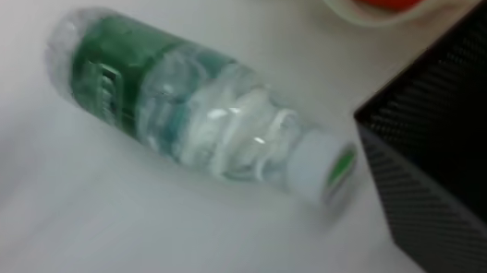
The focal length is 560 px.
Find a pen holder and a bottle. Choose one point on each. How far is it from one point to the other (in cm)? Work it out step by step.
Pen holder: pixel (441, 194), depth ≈ 14.9 cm
Bottle: pixel (183, 109), depth ≈ 25.9 cm
Gap across the image ≈ 7.6 cm
Depth gap = 25.9 − 14.9 = 11.0 cm
Straight-line distance = √(gap across the image² + depth gap²) = √(7.6² + 11.0²) = 13.4 cm
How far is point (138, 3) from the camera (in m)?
0.388
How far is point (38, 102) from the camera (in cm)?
37.9
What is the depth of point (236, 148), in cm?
25.2
